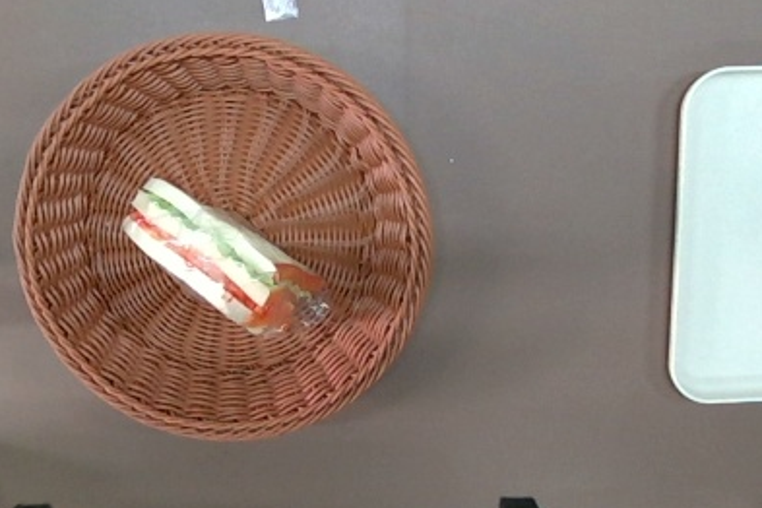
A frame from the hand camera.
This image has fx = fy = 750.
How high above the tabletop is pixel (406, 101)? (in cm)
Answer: 0.0 cm
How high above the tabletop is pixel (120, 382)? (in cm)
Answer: 4.5 cm
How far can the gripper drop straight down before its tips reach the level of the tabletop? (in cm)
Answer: 42.4 cm
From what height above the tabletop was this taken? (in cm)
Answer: 57.5 cm
